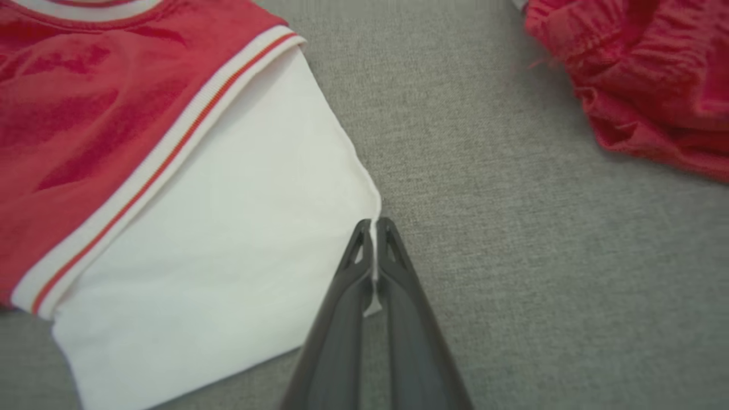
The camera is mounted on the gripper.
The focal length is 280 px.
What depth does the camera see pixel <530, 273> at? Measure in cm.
9.5 centimeters
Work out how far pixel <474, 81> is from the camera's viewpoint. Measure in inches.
5.1 inches
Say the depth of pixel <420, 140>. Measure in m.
0.120 meters
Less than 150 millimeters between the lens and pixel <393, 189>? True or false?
true
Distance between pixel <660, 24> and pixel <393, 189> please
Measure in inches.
3.8 inches
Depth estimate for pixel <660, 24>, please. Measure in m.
0.076 meters
